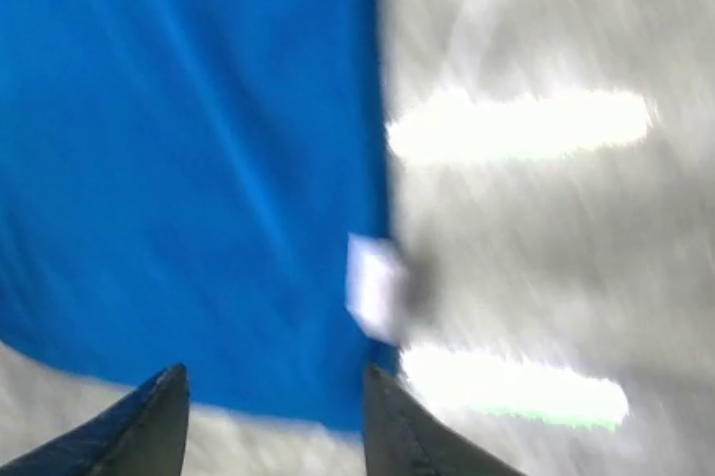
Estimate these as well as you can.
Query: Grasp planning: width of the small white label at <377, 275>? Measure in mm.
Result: 21
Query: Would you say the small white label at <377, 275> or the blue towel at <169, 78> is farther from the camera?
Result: blue towel
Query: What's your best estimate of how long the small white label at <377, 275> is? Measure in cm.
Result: 3.4
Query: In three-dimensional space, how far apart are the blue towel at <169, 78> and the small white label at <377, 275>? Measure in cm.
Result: 13.0
